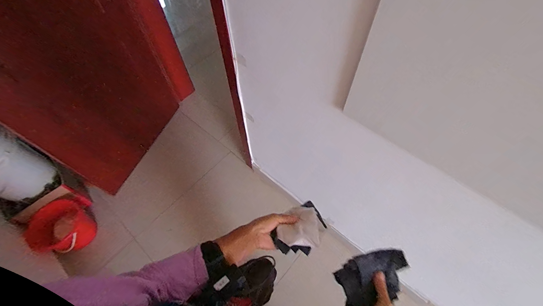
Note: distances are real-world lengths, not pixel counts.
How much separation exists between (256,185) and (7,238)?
4.226ft

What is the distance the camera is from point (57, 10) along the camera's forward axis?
0.859 m

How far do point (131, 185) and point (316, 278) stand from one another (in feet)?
4.290

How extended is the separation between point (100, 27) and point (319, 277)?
1415 mm

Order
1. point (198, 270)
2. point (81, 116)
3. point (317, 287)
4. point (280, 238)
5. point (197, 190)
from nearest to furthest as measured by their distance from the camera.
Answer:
point (198, 270) → point (280, 238) → point (317, 287) → point (81, 116) → point (197, 190)

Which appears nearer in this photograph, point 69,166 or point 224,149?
point 69,166

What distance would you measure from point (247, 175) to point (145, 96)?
0.819 metres

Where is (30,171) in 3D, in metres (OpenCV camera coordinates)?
(-1.191, 0.091, 1.215)

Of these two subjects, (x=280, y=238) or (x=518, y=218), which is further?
(x=518, y=218)

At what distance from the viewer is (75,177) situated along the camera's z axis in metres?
1.396

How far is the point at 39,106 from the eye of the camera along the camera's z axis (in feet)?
3.721

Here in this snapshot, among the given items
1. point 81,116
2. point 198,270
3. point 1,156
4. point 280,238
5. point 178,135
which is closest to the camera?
point 198,270

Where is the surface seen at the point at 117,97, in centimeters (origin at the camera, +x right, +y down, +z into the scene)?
(-86.8, -31.4, 138.4)

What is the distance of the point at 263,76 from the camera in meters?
0.946

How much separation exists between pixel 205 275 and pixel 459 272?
1489 millimetres

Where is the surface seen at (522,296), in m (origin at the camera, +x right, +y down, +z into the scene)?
(1.316, 0.750, 1.288)

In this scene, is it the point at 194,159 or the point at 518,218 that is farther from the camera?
the point at 194,159

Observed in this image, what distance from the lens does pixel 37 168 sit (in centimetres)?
124.5

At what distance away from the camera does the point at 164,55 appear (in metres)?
1.456

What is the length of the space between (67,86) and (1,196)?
60.4 centimetres

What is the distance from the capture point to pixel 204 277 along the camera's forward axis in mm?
425

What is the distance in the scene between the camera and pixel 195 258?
1.391ft

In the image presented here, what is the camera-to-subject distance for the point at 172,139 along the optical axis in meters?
1.866
